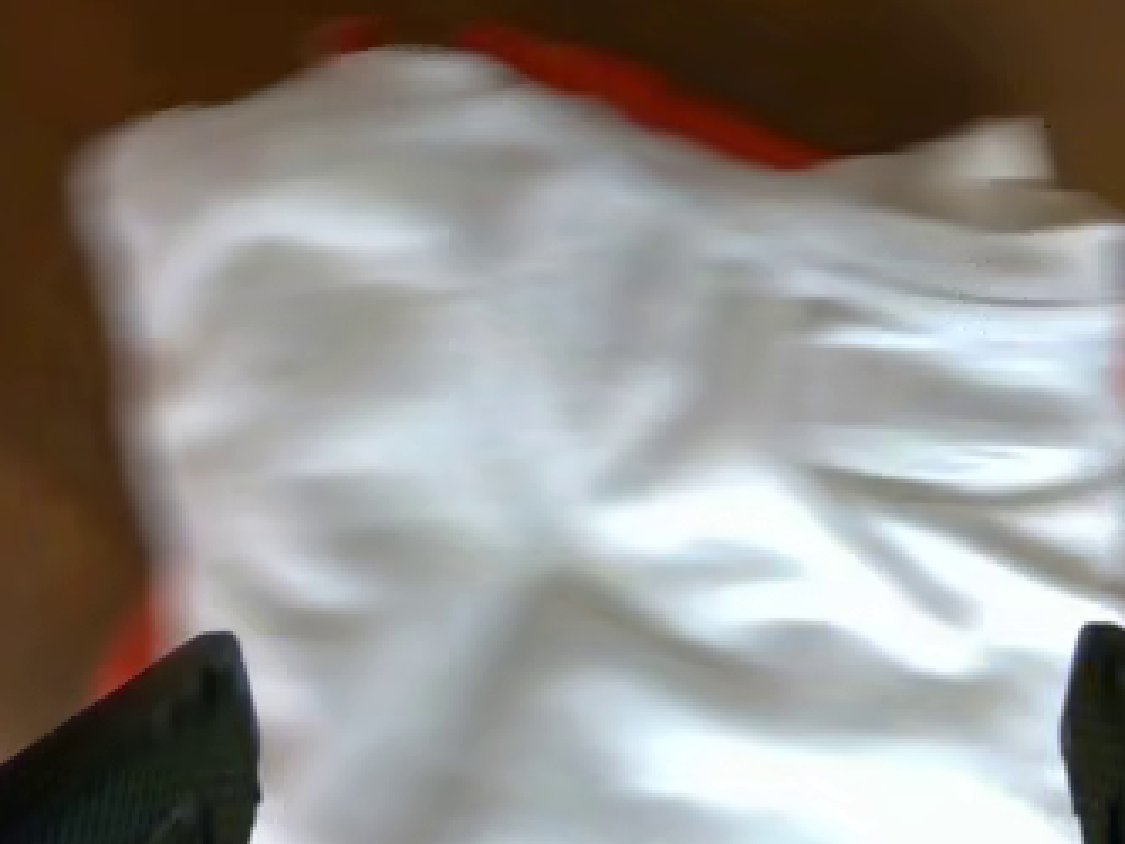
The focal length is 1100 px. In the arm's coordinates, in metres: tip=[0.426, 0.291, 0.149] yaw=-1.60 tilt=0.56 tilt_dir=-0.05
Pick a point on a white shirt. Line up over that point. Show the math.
White shirt: pixel (636, 467)
Going straight down, the gripper lands at: (654, 549)
Error right in the image ≈ -0.002 m
Error up in the image ≈ 0.014 m
Image right, in the arm's axes = (cos(yaw), sin(yaw)) = (cos(-1.60), sin(-1.60)) = (-0.029, -1.000)
Image up, in the arm's axes = (-sin(yaw), cos(yaw)) = (1.000, -0.029)
Move = error right · image right + error up · image up = -0.002 · (-0.029, -1.000) + 0.014 · (1.000, -0.029) = (0.014, 0.002) m
Target = tip + move = (0.426, 0.291) + (0.014, 0.002) = (0.440, 0.293) m
Distance to move = √(0.014² + 0.002²) = 0.014 m
Lined up before the move (within 0.02 m)? 0.014 < 0.02, so yes
